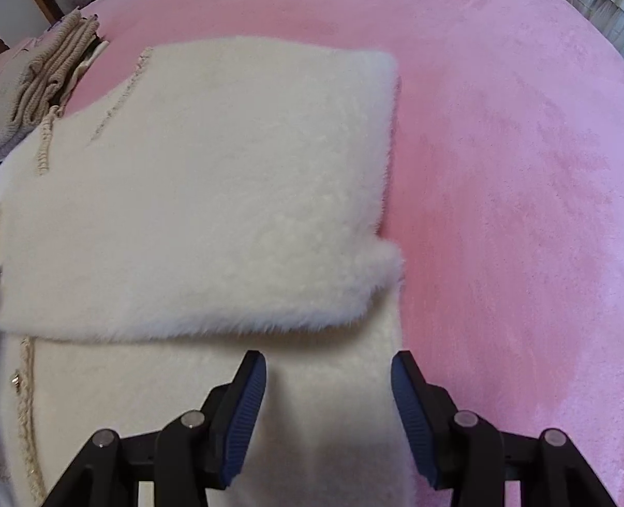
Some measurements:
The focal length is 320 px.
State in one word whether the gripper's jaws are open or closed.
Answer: Open
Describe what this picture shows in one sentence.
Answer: A black two-fingered gripper is held over a fluffy cream-coloured garment lying on a soft pink surface, with some beige and grey knitted fabric in the upper left corner.
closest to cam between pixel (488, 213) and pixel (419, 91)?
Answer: pixel (488, 213)
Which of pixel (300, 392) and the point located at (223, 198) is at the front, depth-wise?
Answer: pixel (300, 392)
